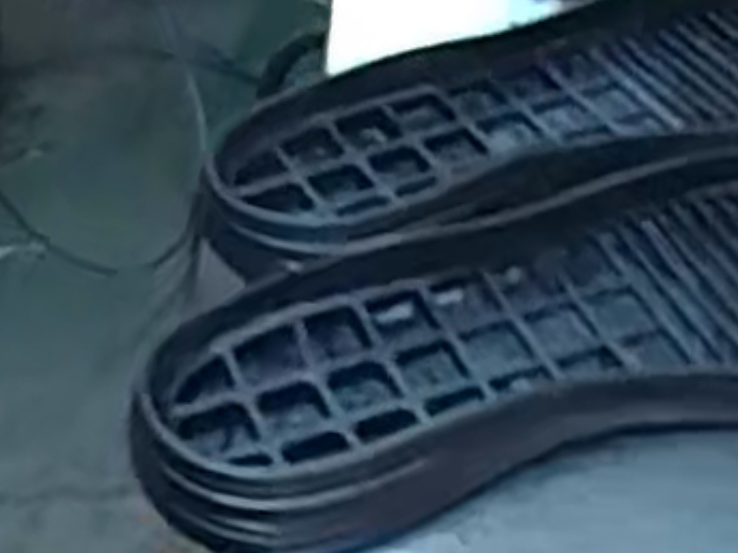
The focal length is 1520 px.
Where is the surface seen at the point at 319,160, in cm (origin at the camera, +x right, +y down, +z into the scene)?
(-1.7, -3.9, 50.9)

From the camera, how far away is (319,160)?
509mm

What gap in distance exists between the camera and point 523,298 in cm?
45.9

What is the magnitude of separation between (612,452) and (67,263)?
4.375 feet

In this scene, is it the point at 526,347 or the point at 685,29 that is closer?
the point at 526,347

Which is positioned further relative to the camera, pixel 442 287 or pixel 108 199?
pixel 108 199

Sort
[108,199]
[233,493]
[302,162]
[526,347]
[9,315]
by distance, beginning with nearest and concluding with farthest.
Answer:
[233,493] < [526,347] < [302,162] < [9,315] < [108,199]

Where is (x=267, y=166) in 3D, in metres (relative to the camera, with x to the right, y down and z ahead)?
(-0.034, -0.037, 0.505)

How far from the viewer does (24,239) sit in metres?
1.650

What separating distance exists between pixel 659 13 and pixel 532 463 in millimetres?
224

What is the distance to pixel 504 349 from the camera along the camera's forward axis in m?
0.443

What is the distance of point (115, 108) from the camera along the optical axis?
187.3cm

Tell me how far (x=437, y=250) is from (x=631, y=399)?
80 mm

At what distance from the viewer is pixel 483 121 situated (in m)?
0.527

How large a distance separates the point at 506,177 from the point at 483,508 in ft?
0.374

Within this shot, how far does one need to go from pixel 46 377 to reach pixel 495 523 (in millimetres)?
1259

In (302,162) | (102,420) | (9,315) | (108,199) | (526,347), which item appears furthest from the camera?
(108,199)

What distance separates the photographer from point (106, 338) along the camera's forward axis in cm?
162.2

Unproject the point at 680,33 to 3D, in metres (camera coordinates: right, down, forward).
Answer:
(0.112, -0.087, 0.543)

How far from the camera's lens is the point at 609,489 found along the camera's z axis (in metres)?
0.407

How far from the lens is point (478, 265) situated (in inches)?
18.18

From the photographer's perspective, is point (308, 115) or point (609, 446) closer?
point (609, 446)

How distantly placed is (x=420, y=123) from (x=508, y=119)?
3.1 cm
